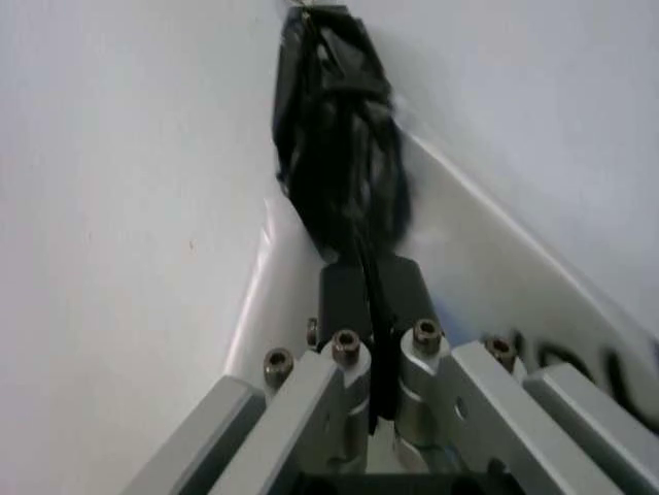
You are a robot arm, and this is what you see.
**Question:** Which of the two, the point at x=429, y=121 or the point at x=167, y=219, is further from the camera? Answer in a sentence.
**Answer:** The point at x=167, y=219 is deeper.

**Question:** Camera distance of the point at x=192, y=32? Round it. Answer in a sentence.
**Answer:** The camera is 21 centimeters from the point at x=192, y=32.

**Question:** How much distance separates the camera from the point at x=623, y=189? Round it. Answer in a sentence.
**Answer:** The point at x=623, y=189 sits about 18 centimeters away.

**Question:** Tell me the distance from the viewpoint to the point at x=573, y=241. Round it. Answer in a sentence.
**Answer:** The camera is 19 centimeters from the point at x=573, y=241.

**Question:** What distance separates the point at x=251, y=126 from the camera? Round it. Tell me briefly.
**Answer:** 22 centimeters, roughly.

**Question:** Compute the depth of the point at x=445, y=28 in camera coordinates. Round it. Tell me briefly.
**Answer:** 18 centimeters, roughly.

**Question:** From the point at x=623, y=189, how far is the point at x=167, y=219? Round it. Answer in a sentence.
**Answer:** I'd say 28 centimeters.

